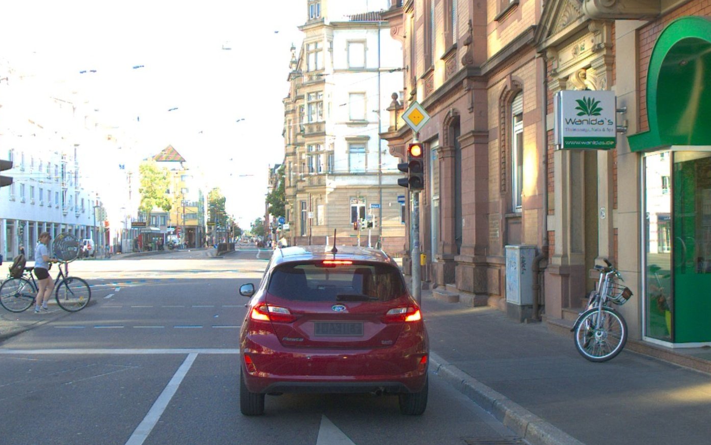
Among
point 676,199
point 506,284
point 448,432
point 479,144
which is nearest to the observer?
point 448,432

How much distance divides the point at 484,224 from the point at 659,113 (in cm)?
805

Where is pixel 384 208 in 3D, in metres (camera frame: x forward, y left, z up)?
(65.55, -2.30, 1.06)

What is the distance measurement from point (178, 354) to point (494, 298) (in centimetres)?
786

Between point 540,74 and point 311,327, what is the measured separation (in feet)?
29.7

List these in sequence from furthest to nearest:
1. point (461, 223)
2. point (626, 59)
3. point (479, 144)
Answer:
point (461, 223), point (479, 144), point (626, 59)

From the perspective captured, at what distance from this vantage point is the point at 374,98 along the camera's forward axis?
65.7m

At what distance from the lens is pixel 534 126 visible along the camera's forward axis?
1468cm

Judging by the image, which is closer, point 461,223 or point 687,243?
point 687,243

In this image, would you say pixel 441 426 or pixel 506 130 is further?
pixel 506 130

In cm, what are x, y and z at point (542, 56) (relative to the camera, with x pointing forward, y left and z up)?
(1396, -314, 265)

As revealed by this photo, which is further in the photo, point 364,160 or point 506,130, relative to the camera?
point 364,160

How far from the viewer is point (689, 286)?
31.5ft

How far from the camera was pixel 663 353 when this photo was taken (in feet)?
31.8

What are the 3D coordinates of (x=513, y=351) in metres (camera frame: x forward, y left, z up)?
(10.75, -2.06, -1.60)

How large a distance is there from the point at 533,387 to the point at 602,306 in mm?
2212

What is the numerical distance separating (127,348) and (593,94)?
714cm

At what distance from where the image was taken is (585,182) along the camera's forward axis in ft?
42.8

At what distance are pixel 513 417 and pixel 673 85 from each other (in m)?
4.39

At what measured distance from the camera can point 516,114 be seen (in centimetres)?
1653

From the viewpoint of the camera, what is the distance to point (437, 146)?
73.0ft

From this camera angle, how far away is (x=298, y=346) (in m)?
6.89

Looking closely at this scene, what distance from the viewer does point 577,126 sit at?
34.5 feet
